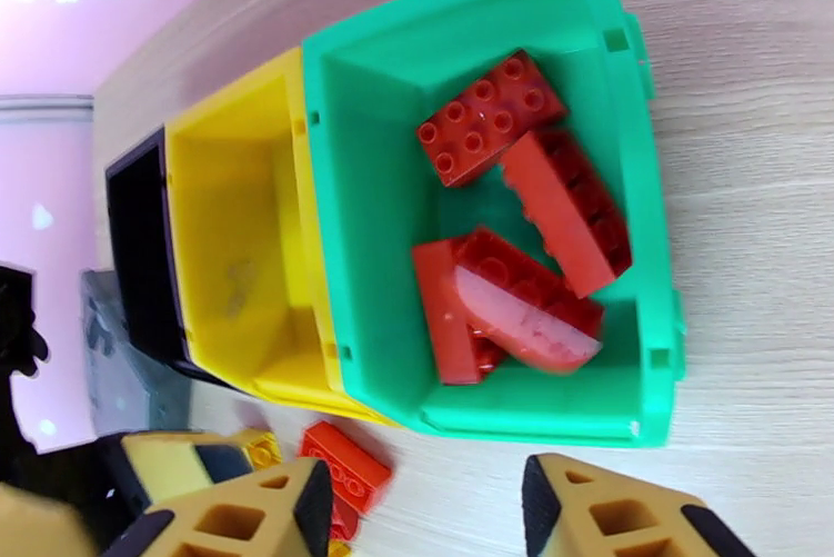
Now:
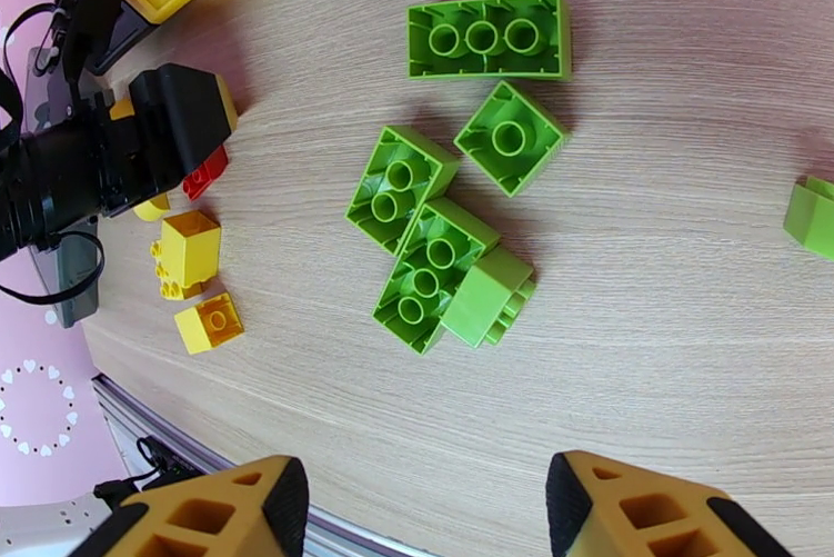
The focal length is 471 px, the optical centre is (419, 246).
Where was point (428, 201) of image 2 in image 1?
out of view
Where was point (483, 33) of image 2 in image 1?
hidden
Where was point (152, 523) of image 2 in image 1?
on the gripper
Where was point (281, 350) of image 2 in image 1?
out of view
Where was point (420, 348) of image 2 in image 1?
out of view
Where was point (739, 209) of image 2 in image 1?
out of view
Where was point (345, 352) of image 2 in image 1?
out of view
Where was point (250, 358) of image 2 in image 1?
out of view
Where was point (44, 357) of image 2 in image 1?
hidden
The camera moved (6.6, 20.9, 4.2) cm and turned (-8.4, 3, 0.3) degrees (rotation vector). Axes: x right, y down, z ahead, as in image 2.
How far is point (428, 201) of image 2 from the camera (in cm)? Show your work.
Same point in image 1: out of view, so can't triangulate
Estimated depth ≈ 19.3 cm
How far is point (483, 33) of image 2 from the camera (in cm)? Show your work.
Same point in image 1: hidden, so can't triangulate
Estimated depth ≈ 16.7 cm
